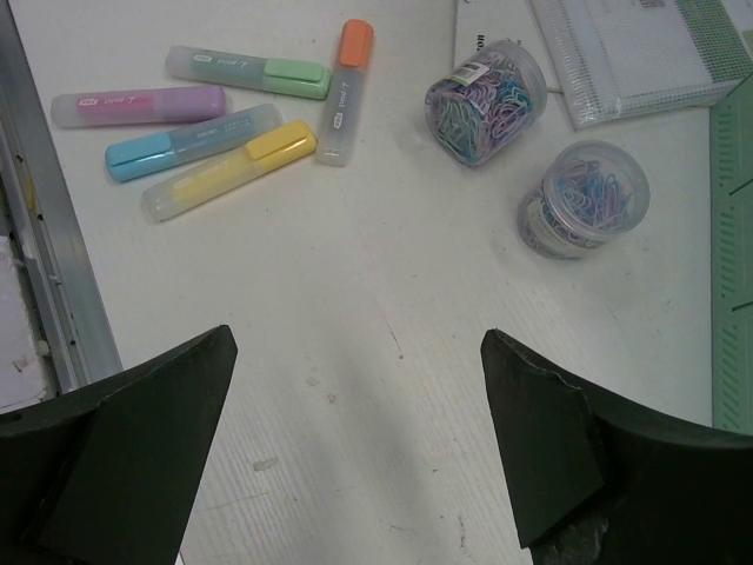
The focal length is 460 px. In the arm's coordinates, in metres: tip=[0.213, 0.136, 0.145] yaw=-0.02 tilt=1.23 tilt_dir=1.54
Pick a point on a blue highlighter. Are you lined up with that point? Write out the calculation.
Blue highlighter: pixel (137, 158)
Going straight down, the gripper lands at: (356, 390)
Gap right in the picture ≈ -0.146 m
Gap up in the picture ≈ 0.145 m
Picture right, in the arm's axes = (cos(yaw), sin(yaw)) = (cos(-0.02), sin(-0.02)) = (1.000, -0.020)
Picture up, in the arm's axes = (-sin(yaw), cos(yaw)) = (0.020, 1.000)
Move = gap right × picture right + gap up × picture up = -0.146 × (1.000, -0.020) + 0.145 × (0.020, 1.000) = (-0.143, 0.148) m
Goal = tip + move = (0.213, 0.136) + (-0.143, 0.148) = (0.070, 0.284) m
Distance to move = √((-0.143)² + 0.148²) = 0.206 m
Lined up (within 0.02 m)? 0.206 ≥ 0.02, so no
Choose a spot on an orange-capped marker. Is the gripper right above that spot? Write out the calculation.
Orange-capped marker: pixel (348, 77)
Going straight down, the gripper lands at: (356, 390)
Gap right in the picture ≈ -0.010 m
Gap up in the picture ≈ 0.214 m
Picture right, in the arm's axes = (cos(yaw), sin(yaw)) = (cos(-0.02), sin(-0.02)) = (1.000, -0.020)
Picture up, in the arm's axes = (-sin(yaw), cos(yaw)) = (0.020, 1.000)
Move = gap right × picture right + gap up × picture up = -0.010 × (1.000, -0.020) + 0.214 × (0.020, 1.000) = (-0.006, 0.214) m
Goal = tip + move = (0.213, 0.136) + (-0.006, 0.214) = (0.207, 0.350) m
Distance to move = √((-0.006)² + 0.214²) = 0.214 m
Lined up (within 0.02 m)? 0.214 ≥ 0.02, so no
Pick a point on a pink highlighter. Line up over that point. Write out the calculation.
Pink highlighter: pixel (186, 102)
Going straight down, the gripper lands at: (356, 390)
Gap right in the picture ≈ -0.120 m
Gap up in the picture ≈ 0.188 m
Picture right, in the arm's axes = (cos(yaw), sin(yaw)) = (cos(-0.02), sin(-0.02)) = (1.000, -0.020)
Picture up, in the arm's axes = (-sin(yaw), cos(yaw)) = (0.020, 1.000)
Move = gap right × picture right + gap up × picture up = -0.120 × (1.000, -0.020) + 0.188 × (0.020, 1.000) = (-0.116, 0.190) m
Goal = tip + move = (0.213, 0.136) + (-0.116, 0.190) = (0.097, 0.326) m
Distance to move = √((-0.116)² + 0.190²) = 0.223 m
Lined up before the move (within 0.02 m)? 0.223 ≥ 0.02, so no
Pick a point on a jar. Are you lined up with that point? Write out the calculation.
Jar: pixel (592, 197)
Going straight down, the gripper lands at: (356, 390)
Gap right in the picture ≈ 0.133 m
Gap up in the picture ≈ 0.105 m
Picture right, in the arm's axes = (cos(yaw), sin(yaw)) = (cos(-0.02), sin(-0.02)) = (1.000, -0.020)
Picture up, in the arm's axes = (-sin(yaw), cos(yaw)) = (0.020, 1.000)
Move = gap right × picture right + gap up × picture up = 0.133 × (1.000, -0.020) + 0.105 × (0.020, 1.000) = (0.135, 0.102) m
Goal = tip + move = (0.213, 0.136) + (0.135, 0.102) = (0.348, 0.238) m
Distance to move = √(0.135² + 0.102²) = 0.169 m
Lined up (within 0.02 m)? 0.169 ≥ 0.02, so no
